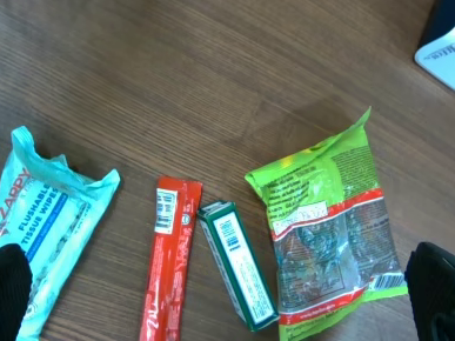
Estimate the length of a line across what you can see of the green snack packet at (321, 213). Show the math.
Actual size ≈ 14.2 cm
Edges: (308, 148), (344, 316)
Size in pixels = √((344 - 308)² + (316 - 148)²) = 172 px
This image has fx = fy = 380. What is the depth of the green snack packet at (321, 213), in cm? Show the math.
Depth = focal length · actual size / size in pixels = 380 · 14.2 / 172 = 31.4 cm
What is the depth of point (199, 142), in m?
0.315
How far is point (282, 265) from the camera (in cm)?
29.5
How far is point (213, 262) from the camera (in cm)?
30.9
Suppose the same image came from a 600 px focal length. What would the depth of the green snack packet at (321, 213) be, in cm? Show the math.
Depth = focal length · actual size / size in pixels = 600 · 14.2 / 172 = 49.5 cm
